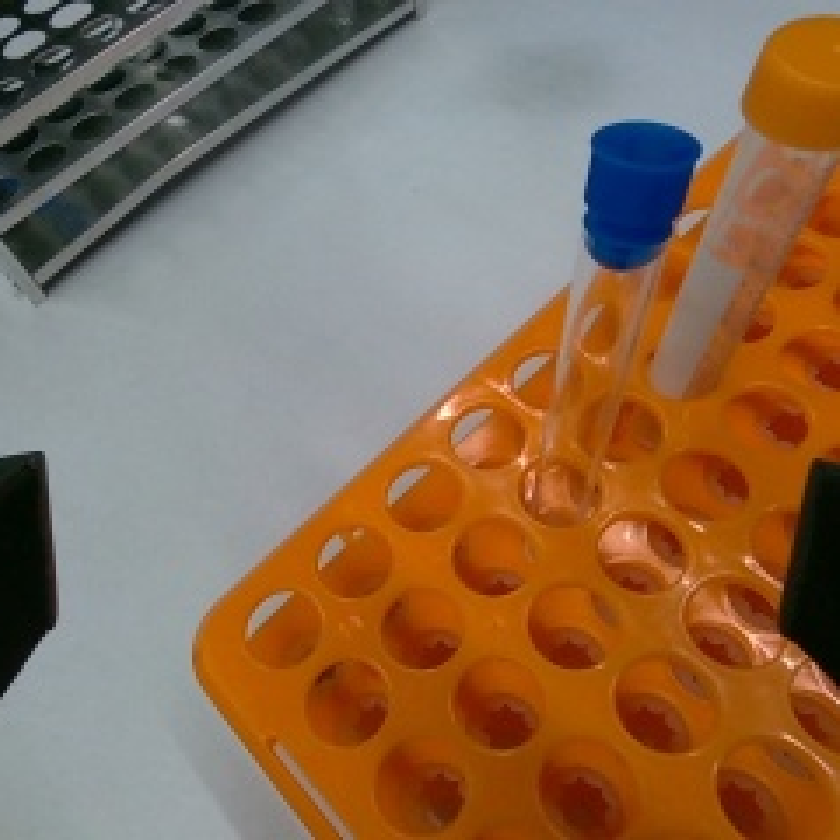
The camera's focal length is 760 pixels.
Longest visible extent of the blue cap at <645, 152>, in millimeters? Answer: It's about 22 millimeters long.
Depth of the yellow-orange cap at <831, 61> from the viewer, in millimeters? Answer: It's roughly 114 millimeters from the lens.
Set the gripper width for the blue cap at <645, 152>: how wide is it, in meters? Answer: Somewhere near 0.015 meters.
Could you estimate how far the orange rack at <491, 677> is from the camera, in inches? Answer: I'd estimate 6.3 inches.
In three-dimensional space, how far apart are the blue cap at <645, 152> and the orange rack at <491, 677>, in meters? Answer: 0.105 meters or so.
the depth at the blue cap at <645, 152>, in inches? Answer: About 4.5 inches from the camera.
